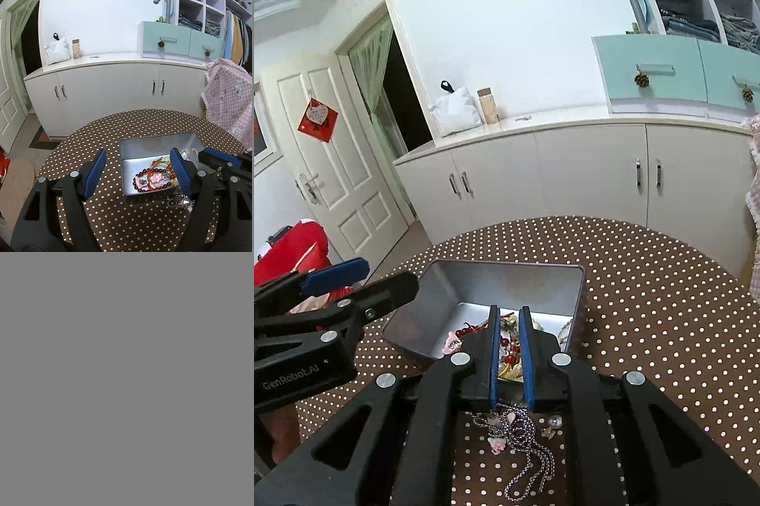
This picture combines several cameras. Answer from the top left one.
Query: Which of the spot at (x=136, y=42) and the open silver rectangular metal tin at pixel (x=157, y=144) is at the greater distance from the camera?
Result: The spot at (x=136, y=42).
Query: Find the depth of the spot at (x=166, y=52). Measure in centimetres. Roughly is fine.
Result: 73 centimetres.
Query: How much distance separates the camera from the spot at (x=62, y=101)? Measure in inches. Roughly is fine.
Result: 34 inches.
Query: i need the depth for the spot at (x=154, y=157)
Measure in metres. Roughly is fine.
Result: 0.24 metres.
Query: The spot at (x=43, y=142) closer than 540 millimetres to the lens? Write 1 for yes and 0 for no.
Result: 0
